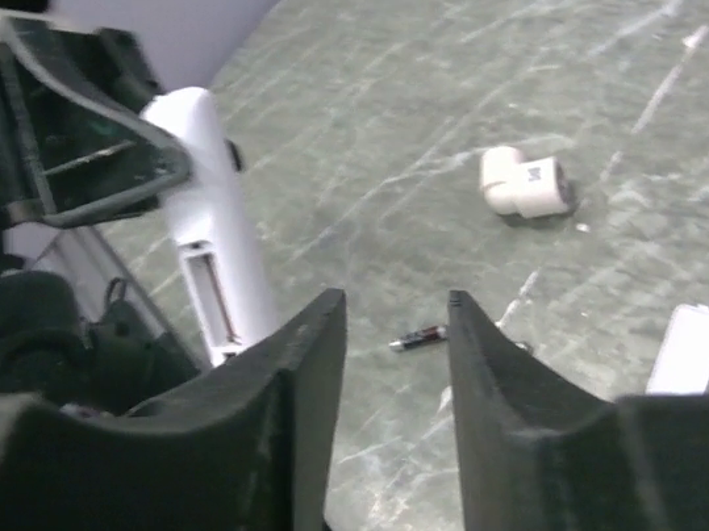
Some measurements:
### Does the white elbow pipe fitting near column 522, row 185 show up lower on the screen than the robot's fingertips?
No.

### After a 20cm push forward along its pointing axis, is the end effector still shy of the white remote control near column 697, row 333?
No

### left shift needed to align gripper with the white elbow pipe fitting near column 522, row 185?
No

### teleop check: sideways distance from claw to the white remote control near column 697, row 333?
Estimate: 16.2cm right.

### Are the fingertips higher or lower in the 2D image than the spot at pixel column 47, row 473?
In the 2D image, the fingertips appear higher than the spot at pixel column 47, row 473.

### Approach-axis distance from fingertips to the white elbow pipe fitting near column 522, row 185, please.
Approx. 18.1cm.

